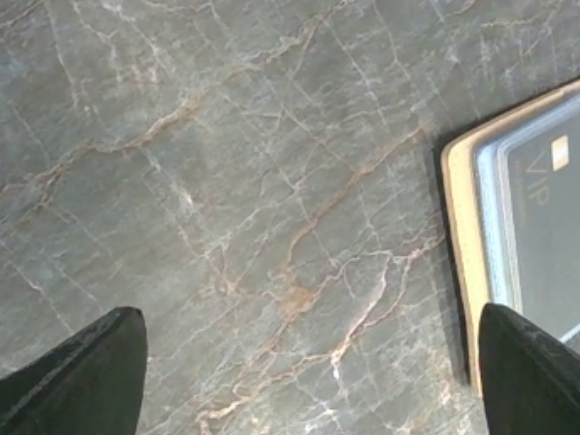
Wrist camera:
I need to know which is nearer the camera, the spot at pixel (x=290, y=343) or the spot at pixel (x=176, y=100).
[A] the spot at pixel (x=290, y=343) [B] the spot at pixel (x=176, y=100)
[B] the spot at pixel (x=176, y=100)
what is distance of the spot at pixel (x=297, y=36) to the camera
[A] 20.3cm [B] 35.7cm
[A] 20.3cm
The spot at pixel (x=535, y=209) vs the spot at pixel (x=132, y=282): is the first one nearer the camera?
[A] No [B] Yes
[A] No
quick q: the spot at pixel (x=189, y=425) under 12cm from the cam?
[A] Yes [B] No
[B] No
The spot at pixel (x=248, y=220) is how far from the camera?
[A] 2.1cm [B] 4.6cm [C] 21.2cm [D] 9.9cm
[C] 21.2cm
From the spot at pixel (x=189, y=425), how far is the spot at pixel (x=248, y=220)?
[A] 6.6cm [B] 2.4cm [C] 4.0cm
[A] 6.6cm
